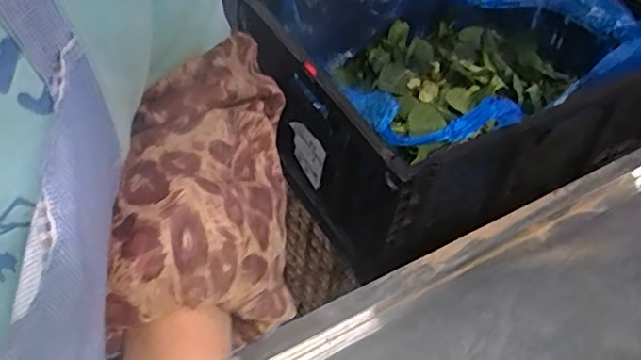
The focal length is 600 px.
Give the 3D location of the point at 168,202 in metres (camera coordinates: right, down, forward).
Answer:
(-0.074, 0.010, 0.292)

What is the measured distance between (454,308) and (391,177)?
0.171 metres

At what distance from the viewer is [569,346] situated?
471mm

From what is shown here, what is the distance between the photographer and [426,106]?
2.833 feet

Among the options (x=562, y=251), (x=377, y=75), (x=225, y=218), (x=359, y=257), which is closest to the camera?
(x=225, y=218)

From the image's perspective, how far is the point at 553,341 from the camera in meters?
0.473

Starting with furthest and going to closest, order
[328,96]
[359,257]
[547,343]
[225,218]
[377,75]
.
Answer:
[377,75], [359,257], [328,96], [547,343], [225,218]

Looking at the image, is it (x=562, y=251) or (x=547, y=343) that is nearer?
(x=547, y=343)

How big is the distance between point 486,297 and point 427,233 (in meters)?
0.222

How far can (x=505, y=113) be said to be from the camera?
0.629 meters

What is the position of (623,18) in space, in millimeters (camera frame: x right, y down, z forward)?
(455, -243, 871)

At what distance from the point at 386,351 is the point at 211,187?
21.7 cm

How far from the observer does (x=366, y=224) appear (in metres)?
0.739

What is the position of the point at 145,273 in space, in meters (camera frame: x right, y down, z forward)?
(-0.081, 0.043, 0.281)

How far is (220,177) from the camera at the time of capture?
31.9 cm

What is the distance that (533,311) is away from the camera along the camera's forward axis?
0.494m

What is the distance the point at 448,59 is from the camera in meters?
0.968

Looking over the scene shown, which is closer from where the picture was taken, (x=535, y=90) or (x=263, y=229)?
(x=263, y=229)

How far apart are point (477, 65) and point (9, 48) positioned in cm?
85.6

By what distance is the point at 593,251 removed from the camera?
544 mm

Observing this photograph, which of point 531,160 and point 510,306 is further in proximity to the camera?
point 531,160

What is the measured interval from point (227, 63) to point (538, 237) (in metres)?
0.348

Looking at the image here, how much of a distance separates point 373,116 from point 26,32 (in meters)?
0.488
